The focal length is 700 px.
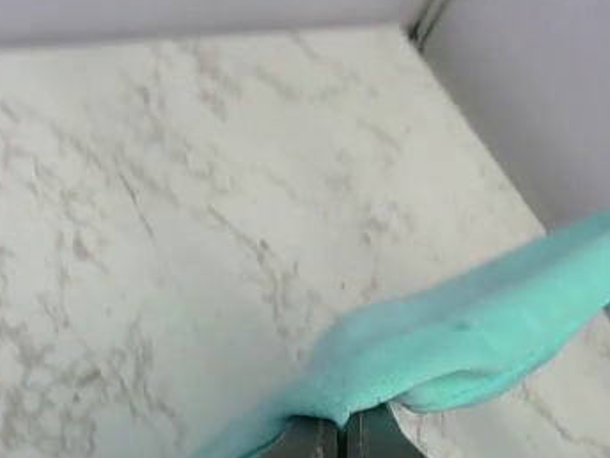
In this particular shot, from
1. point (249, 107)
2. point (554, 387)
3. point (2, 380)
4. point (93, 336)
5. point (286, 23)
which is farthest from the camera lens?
point (286, 23)

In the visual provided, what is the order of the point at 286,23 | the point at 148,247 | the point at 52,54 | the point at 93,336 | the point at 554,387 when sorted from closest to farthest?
the point at 93,336 < the point at 148,247 < the point at 554,387 < the point at 52,54 < the point at 286,23

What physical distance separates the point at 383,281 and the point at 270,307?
0.145 m

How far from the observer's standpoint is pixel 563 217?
982mm

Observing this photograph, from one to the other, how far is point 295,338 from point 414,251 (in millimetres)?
207

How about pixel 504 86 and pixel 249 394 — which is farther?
pixel 504 86

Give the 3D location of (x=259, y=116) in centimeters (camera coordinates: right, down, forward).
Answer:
(-5.4, -13.6, 87.9)

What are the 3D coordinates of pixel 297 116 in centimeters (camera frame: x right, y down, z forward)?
(-0.9, -14.0, 90.2)

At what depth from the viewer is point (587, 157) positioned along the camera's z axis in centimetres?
94.1

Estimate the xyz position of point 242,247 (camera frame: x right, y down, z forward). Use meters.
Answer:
(-0.066, 0.021, 0.750)

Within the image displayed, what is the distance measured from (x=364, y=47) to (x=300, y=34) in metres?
0.099

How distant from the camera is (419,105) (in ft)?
3.285

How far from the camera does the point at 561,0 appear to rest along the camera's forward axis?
935 mm

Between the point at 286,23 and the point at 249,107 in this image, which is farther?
the point at 286,23

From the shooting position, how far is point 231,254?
74.0 cm

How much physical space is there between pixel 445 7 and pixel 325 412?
1074mm

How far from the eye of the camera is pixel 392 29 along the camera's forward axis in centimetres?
109.0

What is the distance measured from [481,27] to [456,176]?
0.858ft

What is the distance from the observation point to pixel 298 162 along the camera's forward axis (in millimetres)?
853

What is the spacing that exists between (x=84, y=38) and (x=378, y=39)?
1.394 feet

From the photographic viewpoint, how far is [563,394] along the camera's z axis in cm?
77.3

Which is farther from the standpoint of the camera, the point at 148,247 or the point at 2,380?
the point at 148,247

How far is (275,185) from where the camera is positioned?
32.22 inches
